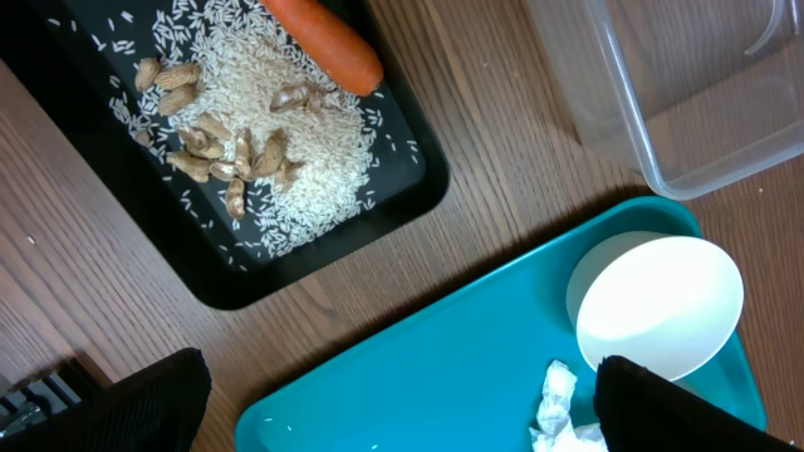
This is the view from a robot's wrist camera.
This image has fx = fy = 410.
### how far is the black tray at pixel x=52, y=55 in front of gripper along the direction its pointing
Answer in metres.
Still 0.192 metres.

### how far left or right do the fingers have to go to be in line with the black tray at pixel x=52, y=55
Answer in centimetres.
21.1 centimetres to the left or so.

